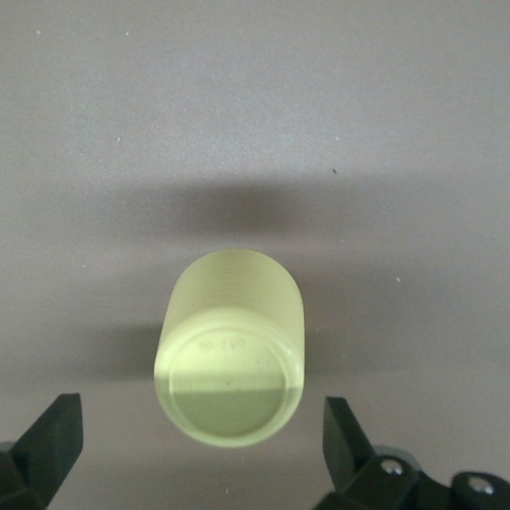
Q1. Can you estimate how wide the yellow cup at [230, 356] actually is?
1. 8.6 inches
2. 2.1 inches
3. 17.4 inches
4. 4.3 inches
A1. 2

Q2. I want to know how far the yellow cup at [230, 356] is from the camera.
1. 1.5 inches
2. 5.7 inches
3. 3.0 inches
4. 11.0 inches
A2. 2

